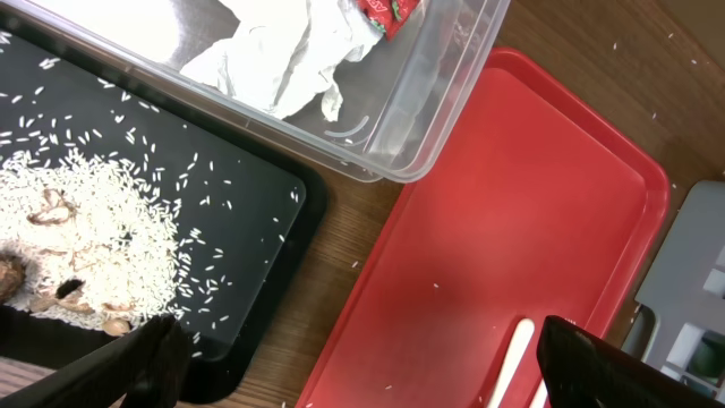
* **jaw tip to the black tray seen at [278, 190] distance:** 21 cm.
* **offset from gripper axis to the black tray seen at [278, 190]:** Left: 7 cm, then down: 5 cm.
